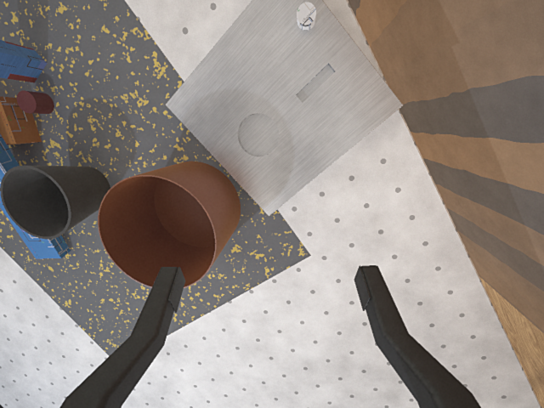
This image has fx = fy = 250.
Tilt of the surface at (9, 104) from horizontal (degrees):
90
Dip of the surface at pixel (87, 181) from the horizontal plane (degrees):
80
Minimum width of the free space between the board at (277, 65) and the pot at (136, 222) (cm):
1
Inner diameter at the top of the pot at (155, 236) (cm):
12
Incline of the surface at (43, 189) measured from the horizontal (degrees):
80
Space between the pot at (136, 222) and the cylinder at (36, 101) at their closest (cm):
16
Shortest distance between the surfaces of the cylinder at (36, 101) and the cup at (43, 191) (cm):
7
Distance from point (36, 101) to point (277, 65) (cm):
30
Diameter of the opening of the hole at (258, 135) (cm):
5
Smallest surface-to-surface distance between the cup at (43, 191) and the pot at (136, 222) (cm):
5
